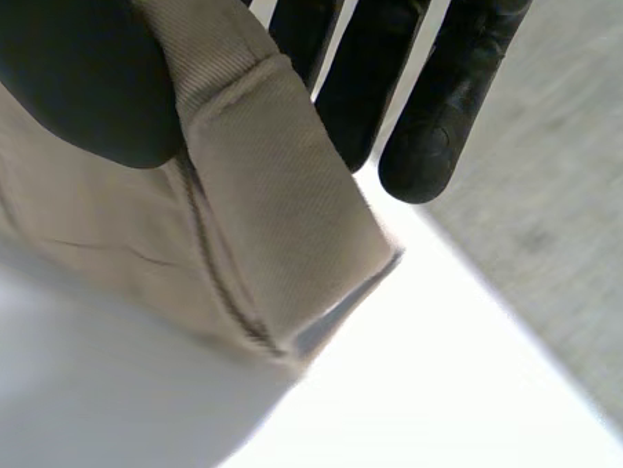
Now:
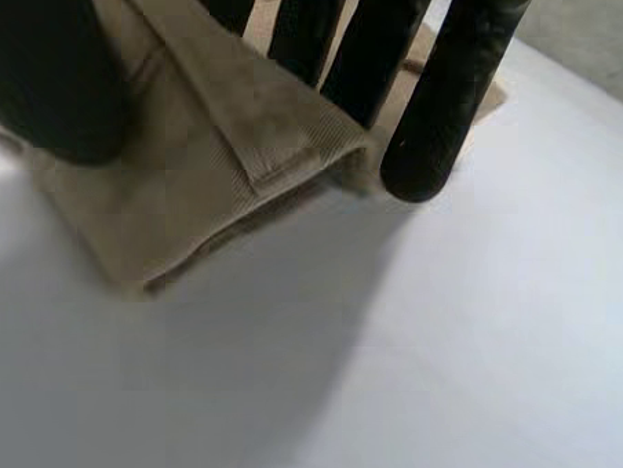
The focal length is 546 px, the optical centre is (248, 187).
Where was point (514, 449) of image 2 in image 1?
out of view
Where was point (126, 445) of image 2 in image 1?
out of view
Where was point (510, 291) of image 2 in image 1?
out of view
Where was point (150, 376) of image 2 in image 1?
out of view
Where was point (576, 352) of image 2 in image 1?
out of view
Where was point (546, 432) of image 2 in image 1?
out of view
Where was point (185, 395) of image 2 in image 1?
out of view
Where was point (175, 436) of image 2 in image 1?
out of view
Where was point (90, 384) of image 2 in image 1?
out of view
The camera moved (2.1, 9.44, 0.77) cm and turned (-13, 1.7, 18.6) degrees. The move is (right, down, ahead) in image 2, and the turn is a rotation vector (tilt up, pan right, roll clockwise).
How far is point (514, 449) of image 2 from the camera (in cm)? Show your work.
In image 1: out of view, so can't triangulate
Depth by eye ≈ 12.8 cm
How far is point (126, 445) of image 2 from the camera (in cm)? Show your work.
In image 1: out of view, so can't triangulate
Depth by eye ≈ 9.2 cm
